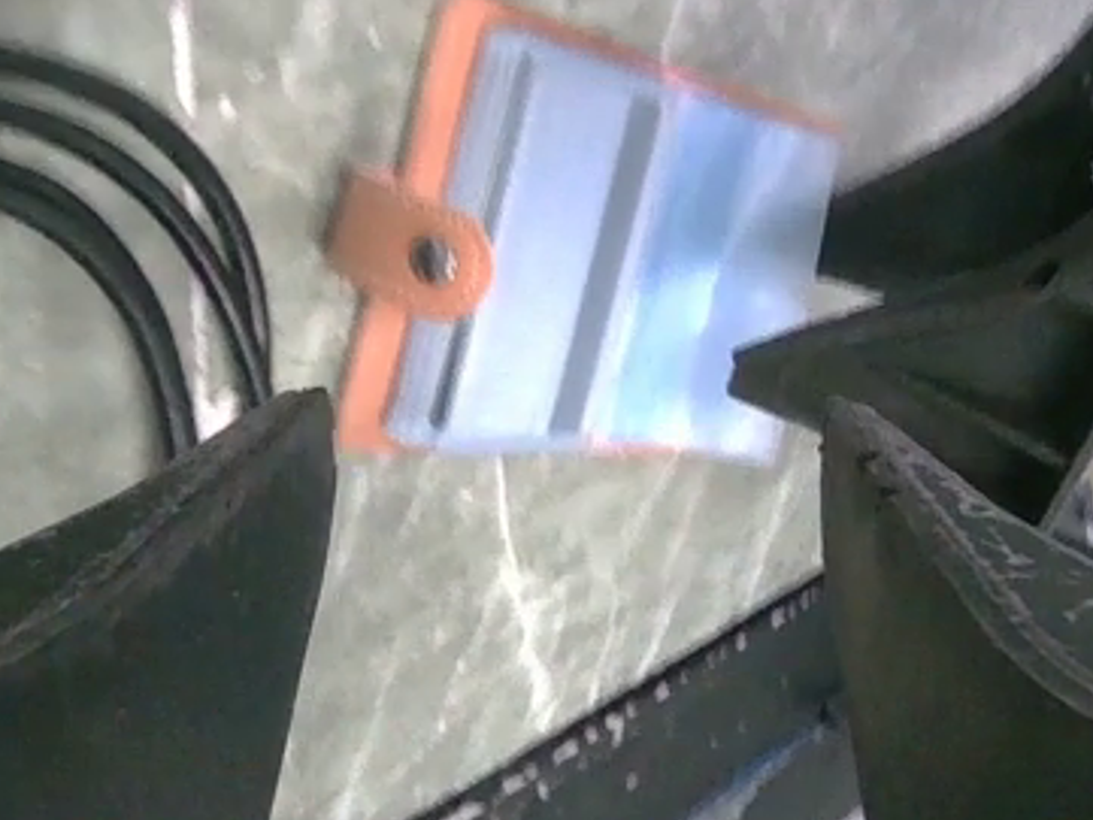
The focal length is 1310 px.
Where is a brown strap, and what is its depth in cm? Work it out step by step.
Position in the image: (410, 252)
Opposite edges: (382, 300), (432, 203)
Span in pixels = √((432 − 382)² + (300 − 203)²) = 109 px
True span ≈ 2.1 cm
Distance from the camera = focal length × true span ÷ span in pixels = 1310 × 2.1 ÷ 109 = 25.2 cm
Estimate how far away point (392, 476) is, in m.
0.307
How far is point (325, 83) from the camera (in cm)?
26.6
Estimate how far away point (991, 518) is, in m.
0.105
